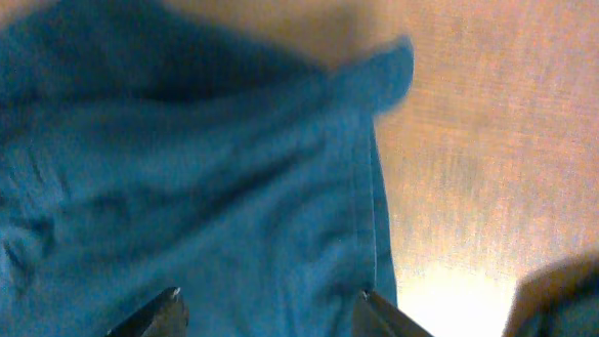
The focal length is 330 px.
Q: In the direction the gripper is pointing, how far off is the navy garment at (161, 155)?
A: The navy garment at (161, 155): 5.7 in.
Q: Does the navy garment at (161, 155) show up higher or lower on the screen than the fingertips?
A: The navy garment at (161, 155) is higher in the picture.
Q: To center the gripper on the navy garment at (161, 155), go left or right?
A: Left, as far as I can tell.
